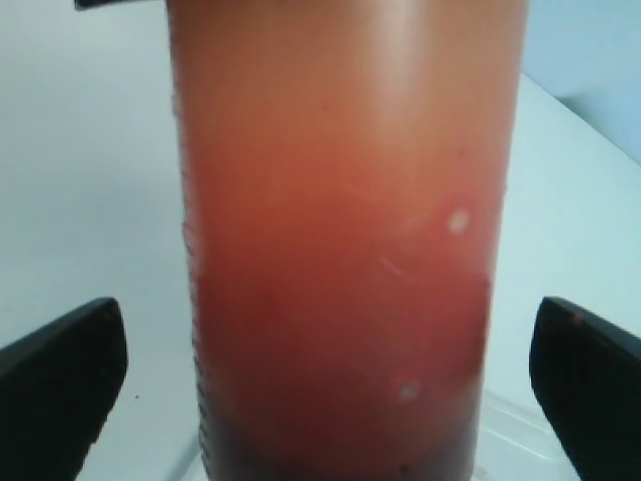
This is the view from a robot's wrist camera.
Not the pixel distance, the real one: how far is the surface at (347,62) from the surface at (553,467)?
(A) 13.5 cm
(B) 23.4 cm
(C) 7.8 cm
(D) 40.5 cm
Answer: C
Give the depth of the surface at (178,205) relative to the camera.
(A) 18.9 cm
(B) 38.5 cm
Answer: B
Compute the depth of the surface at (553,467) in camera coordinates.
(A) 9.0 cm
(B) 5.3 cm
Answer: A
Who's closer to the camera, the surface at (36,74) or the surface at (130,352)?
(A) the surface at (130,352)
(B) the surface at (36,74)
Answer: A
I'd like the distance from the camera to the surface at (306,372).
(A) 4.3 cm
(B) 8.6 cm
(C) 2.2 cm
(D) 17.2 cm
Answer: B
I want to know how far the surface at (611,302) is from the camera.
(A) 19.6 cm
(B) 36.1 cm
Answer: B
